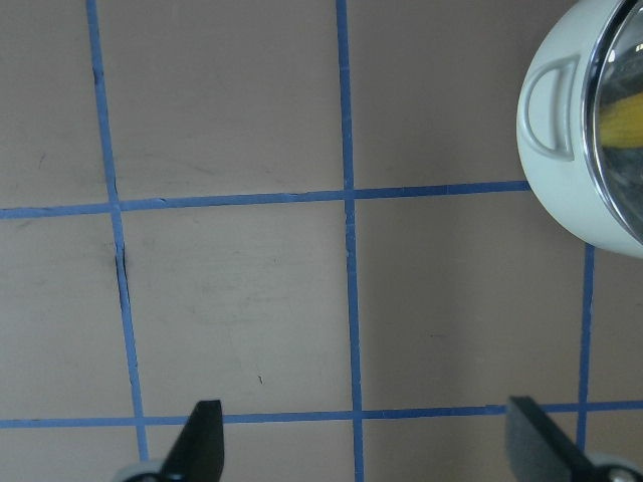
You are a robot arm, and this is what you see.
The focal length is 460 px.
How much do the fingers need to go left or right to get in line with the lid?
222 millimetres to the right
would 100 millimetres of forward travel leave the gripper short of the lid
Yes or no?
Yes
